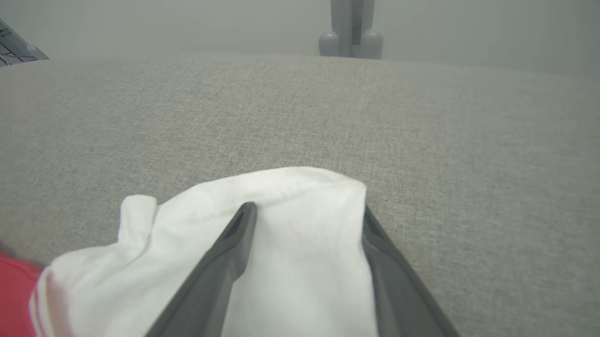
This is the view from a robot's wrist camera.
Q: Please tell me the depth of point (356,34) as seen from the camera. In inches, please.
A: Looks like 16.0 inches.
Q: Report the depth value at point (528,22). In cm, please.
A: Maybe 30.6 centimeters.
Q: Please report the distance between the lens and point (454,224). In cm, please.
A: It's roughly 10.1 centimeters from the lens.
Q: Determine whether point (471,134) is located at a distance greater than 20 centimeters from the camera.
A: No.
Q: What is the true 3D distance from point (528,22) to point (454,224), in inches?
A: Approximately 16.2 inches.
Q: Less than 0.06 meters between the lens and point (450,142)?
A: No.
